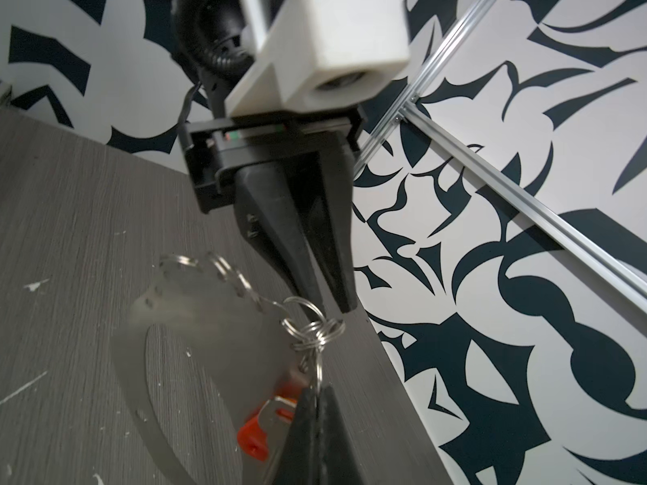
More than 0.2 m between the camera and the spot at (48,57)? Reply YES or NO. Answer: YES
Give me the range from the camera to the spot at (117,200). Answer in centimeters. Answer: 44.1 cm
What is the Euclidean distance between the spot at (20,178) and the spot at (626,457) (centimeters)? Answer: 92.3 cm
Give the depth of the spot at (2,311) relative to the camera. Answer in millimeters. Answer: 259 mm
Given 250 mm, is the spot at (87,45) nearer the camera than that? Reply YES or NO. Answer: NO
